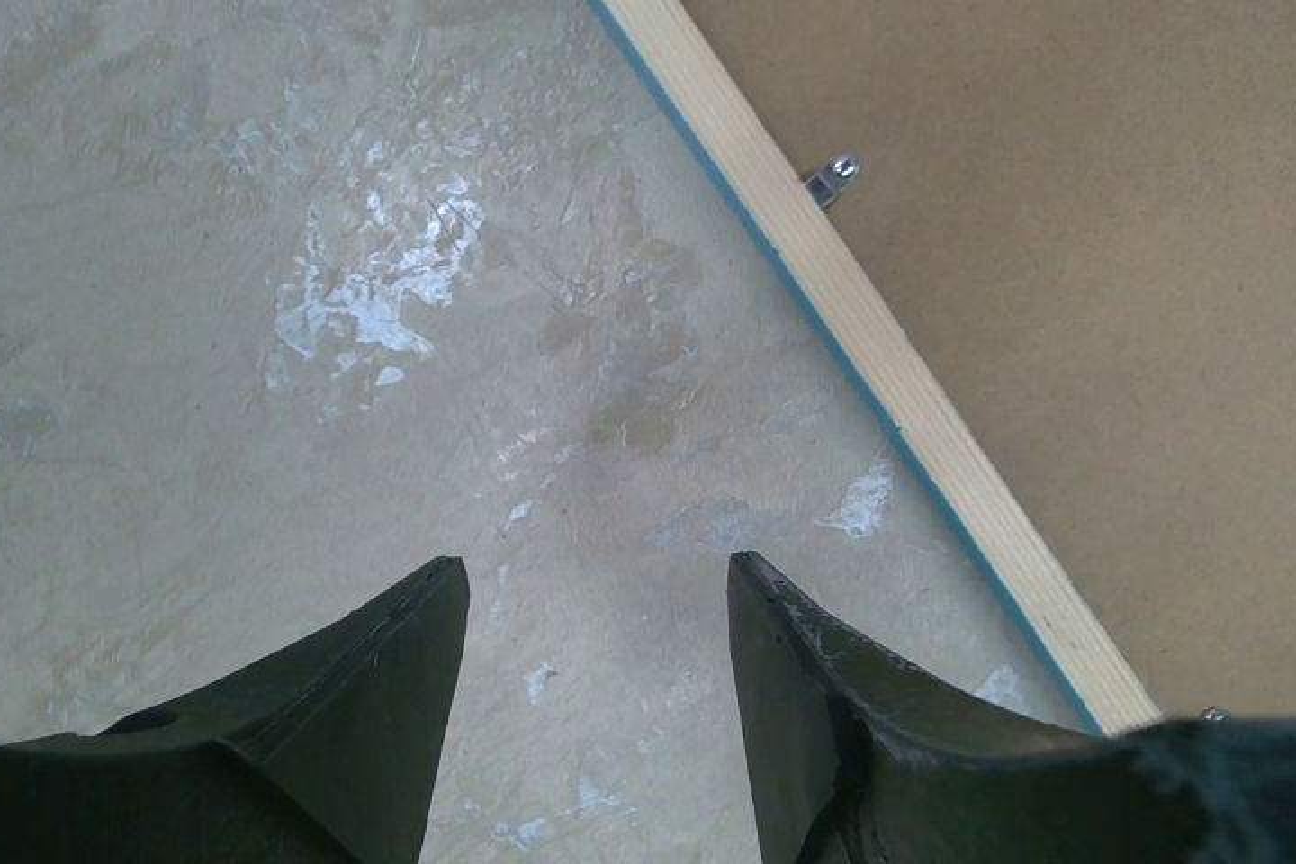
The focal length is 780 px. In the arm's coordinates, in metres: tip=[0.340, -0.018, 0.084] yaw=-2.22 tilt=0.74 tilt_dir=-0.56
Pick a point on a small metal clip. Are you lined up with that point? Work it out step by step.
Small metal clip: pixel (830, 179)
Going straight down, the gripper lands at: (629, 505)
Error right in the picture ≈ 0.051 m
Error up in the picture ≈ 0.085 m
Picture right, in the arm's axes = (cos(yaw), sin(yaw)) = (cos(-2.22), sin(-2.22)) = (-0.605, -0.797)
Picture up, in the arm's axes = (-sin(yaw), cos(yaw)) = (0.797, -0.605)
Move = error right × picture right + error up × picture up = 0.051 × (-0.605, -0.797) + 0.085 × (0.797, -0.605) = (0.037, -0.092) m
Target = tip + move = (0.340, -0.018) + (0.037, -0.092) = (0.377, -0.110) m
Length of the move = √(0.037² + (-0.092)²) = 0.099 m
Lined up (within 0.02 m)? 0.099 ≥ 0.02, so no
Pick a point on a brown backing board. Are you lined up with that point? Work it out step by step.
Brown backing board: pixel (1111, 216)
Going straight down, the gripper lands at: (629, 505)
Error right in the picture ≈ 0.124 m
Error up in the picture ≈ 0.078 m
Picture right, in the arm's axes = (cos(yaw), sin(yaw)) = (cos(-2.22), sin(-2.22)) = (-0.605, -0.797)
Picture up, in the arm's axes = (-sin(yaw), cos(yaw)) = (0.797, -0.605)
Move = error right × picture right + error up × picture up = 0.124 × (-0.605, -0.797) + 0.078 × (0.797, -0.605) = (-0.013, -0.146) m
Target = tip + move = (0.340, -0.018) + (-0.013, -0.146) = (0.327, -0.164) m
Length of the move = √((-0.013)² + (-0.146)²) = 0.147 m
Lined up (within 0.02 m)? 0.147 ≥ 0.02, so no
